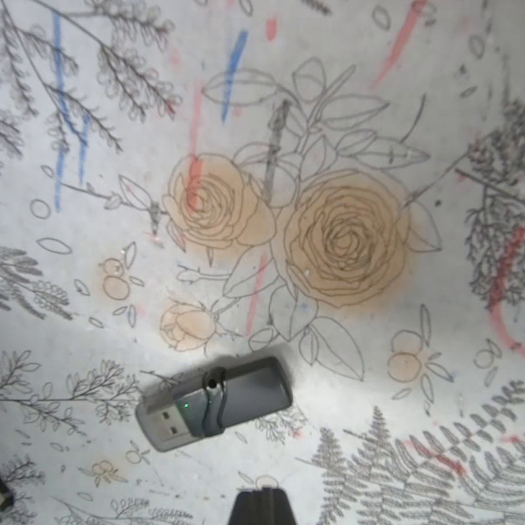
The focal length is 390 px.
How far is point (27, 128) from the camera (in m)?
0.117
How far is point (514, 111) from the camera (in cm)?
10.2
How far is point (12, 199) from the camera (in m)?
0.124
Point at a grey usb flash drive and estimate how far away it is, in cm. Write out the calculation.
Pixel: (237, 394)
Edge pixels: (142, 429), (284, 374)
Size in the image = √((284 − 142)² + (429 − 374)²) = 152 px
Physical size ≈ 5.4 cm
Distance from the camera = focal length × physical size / size in the image = 390 × 5.4 / 152 = 13.9 cm
